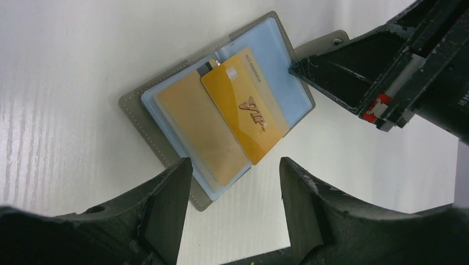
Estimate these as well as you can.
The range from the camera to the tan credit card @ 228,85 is 188 millimeters.
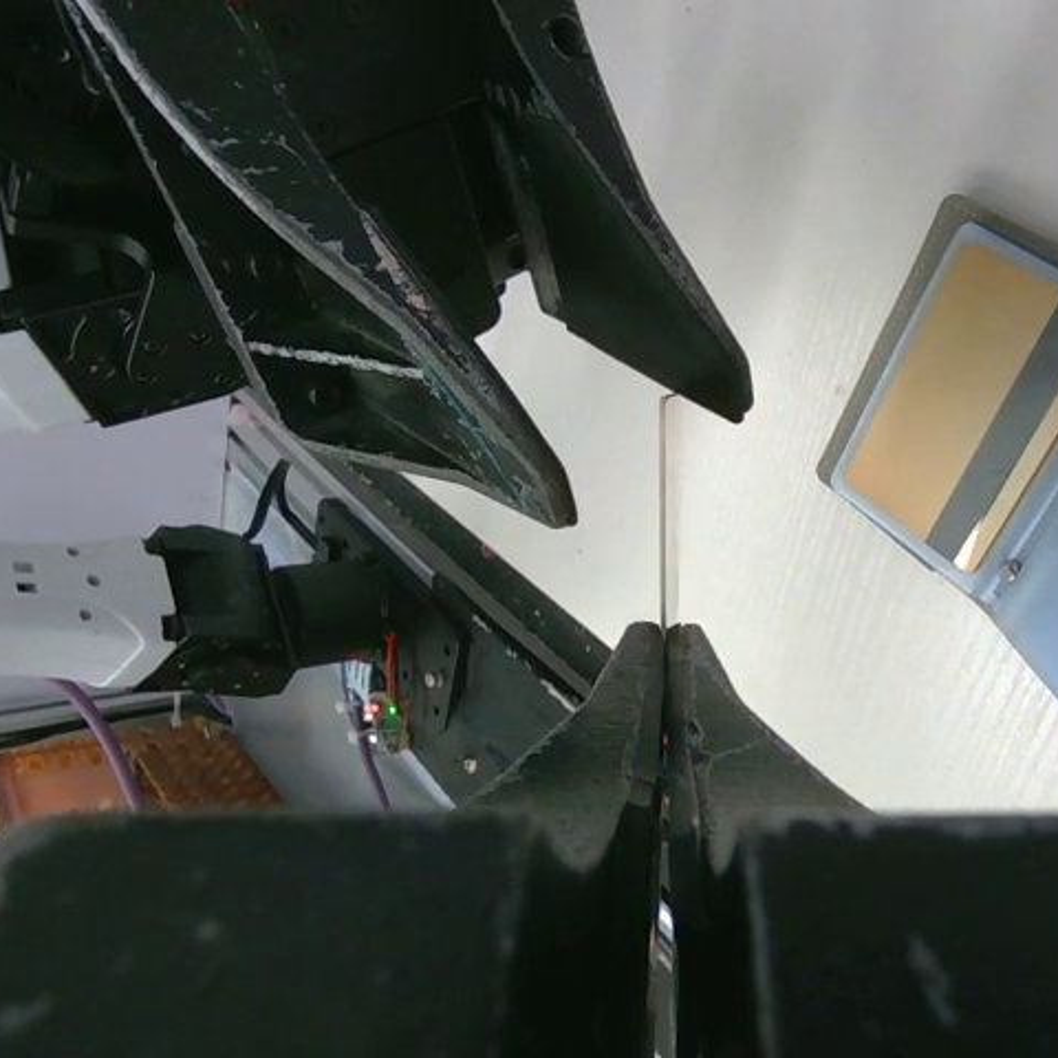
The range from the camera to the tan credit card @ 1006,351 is 274 millimeters.
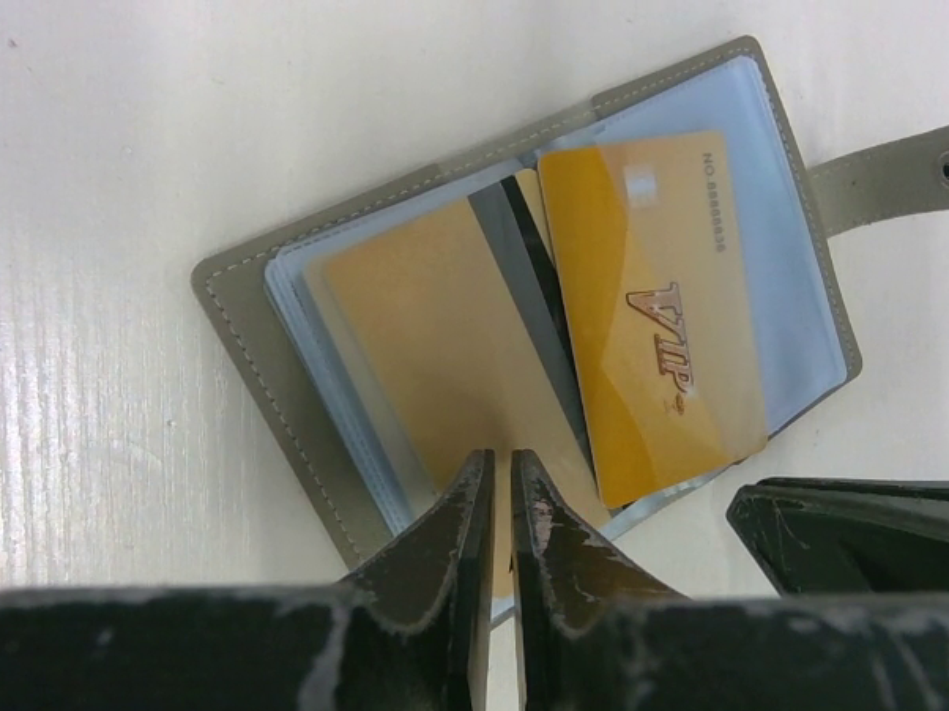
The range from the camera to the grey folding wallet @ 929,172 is 172 millimeters.
